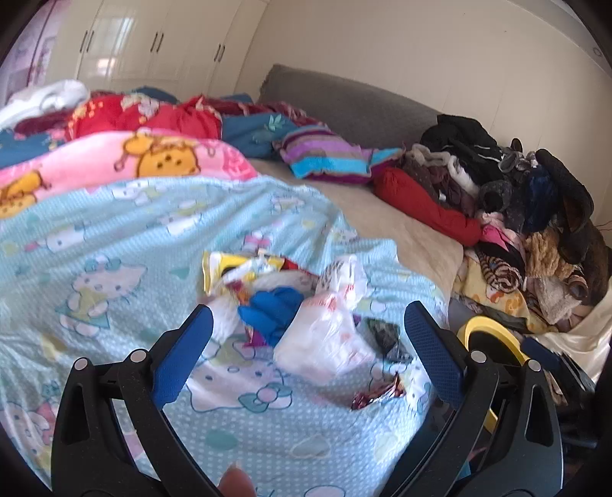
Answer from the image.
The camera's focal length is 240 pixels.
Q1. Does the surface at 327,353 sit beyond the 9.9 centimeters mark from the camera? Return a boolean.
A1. true

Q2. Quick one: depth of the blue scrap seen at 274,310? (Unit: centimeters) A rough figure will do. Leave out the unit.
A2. 20

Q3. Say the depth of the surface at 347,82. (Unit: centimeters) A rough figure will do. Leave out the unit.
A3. 155

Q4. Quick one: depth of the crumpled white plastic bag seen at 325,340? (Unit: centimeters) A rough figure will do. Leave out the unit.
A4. 16

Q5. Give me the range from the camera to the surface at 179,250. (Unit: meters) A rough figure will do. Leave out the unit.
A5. 0.29

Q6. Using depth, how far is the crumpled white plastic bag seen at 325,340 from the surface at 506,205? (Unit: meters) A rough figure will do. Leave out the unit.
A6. 1.01

